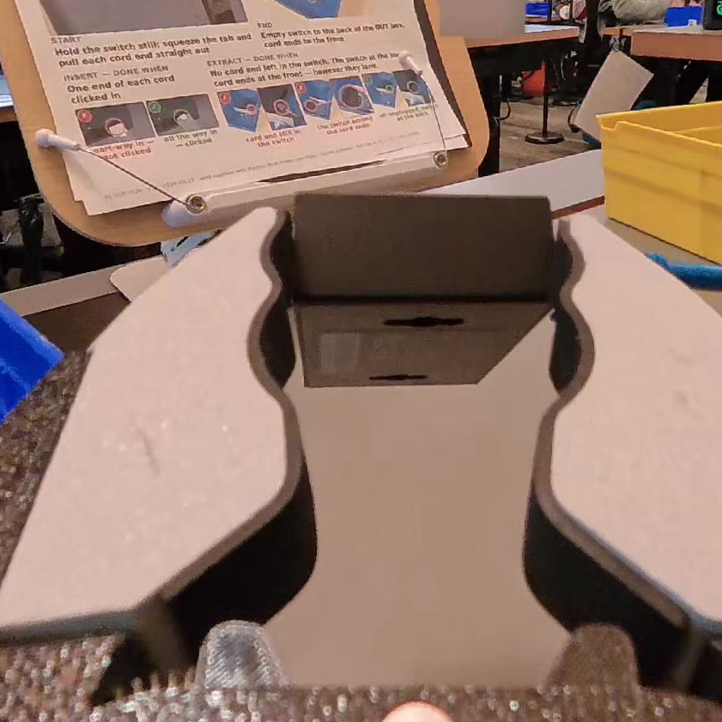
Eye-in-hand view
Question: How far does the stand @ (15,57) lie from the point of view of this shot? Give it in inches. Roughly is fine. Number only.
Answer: 16

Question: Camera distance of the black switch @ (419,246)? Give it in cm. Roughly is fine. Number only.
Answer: 12

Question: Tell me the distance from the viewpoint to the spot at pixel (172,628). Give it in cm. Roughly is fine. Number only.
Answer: 7

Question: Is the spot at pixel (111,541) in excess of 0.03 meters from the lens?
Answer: Yes

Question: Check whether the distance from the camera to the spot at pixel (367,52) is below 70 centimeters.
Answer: Yes

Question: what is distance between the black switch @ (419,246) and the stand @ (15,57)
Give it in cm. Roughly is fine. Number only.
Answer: 38

